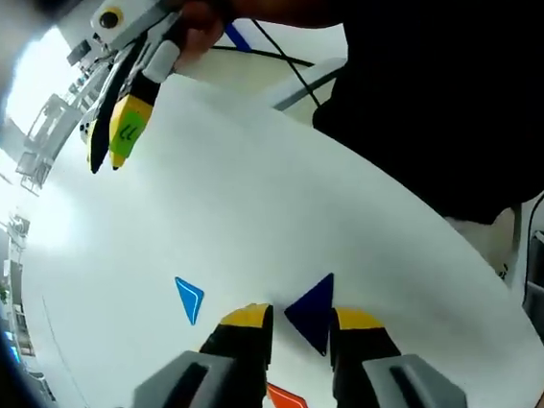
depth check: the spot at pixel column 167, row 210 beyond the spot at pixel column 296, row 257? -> Yes.
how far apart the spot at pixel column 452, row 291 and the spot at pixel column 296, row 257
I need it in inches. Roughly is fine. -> 5 inches.
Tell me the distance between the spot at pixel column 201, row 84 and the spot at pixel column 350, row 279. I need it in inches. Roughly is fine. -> 12 inches.
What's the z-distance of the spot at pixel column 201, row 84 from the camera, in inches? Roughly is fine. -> 10 inches.
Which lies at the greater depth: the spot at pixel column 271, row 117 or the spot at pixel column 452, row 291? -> The spot at pixel column 271, row 117.
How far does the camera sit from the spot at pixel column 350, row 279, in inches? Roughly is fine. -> 5 inches.
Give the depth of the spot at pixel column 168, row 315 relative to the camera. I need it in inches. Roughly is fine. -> 5 inches.
